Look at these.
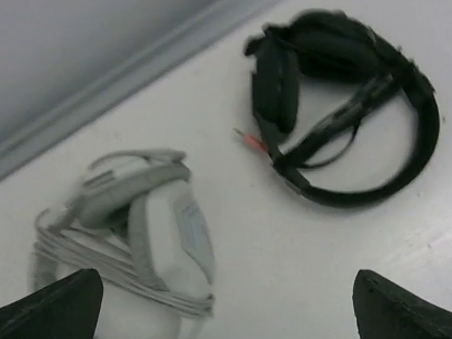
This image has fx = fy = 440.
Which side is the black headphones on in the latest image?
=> right
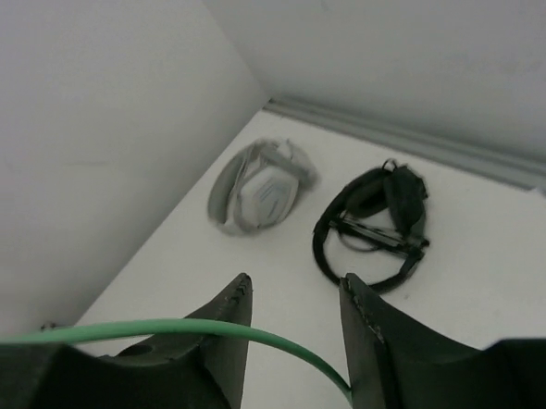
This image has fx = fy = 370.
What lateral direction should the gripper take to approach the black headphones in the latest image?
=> right
